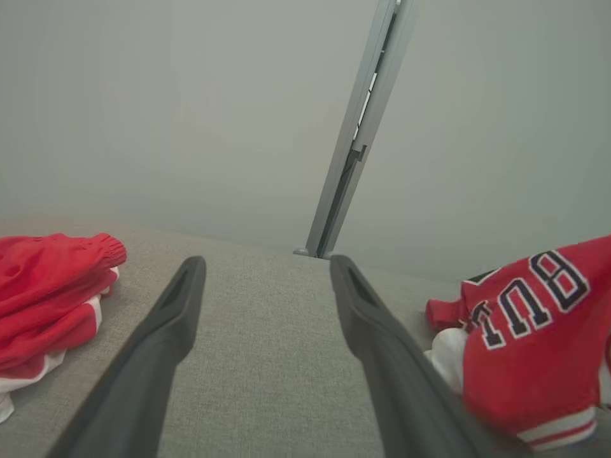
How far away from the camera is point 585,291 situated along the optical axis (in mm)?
208

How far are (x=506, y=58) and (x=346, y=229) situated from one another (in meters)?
0.446

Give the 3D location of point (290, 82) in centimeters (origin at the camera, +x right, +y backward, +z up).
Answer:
(-2.9, -59.5, 27.6)

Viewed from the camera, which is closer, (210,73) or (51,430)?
(51,430)

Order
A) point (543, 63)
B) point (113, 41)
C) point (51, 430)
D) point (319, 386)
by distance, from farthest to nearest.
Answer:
point (543, 63)
point (113, 41)
point (319, 386)
point (51, 430)

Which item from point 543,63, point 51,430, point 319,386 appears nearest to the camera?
point 51,430

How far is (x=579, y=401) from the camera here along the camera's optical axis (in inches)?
7.71

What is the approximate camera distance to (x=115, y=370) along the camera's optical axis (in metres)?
0.060

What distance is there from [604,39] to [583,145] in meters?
0.203

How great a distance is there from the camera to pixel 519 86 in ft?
2.119

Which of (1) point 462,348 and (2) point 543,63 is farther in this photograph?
(2) point 543,63

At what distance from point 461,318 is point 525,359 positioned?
0.306 ft

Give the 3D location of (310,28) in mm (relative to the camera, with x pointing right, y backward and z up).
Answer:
(8, -565, 356)

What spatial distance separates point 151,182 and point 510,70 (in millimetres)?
745

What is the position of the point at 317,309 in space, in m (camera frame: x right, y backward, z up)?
(0.013, -0.325, -0.085)

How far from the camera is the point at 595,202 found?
75.6 cm

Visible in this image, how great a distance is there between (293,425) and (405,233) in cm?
61.4

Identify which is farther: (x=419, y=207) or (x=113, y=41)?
(x=419, y=207)

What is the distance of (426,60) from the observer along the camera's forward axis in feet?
2.017

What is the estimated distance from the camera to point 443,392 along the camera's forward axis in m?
0.064

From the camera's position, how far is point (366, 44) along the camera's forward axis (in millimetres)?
588

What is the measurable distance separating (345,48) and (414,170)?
0.923 ft

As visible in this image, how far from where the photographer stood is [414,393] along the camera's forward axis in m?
0.064
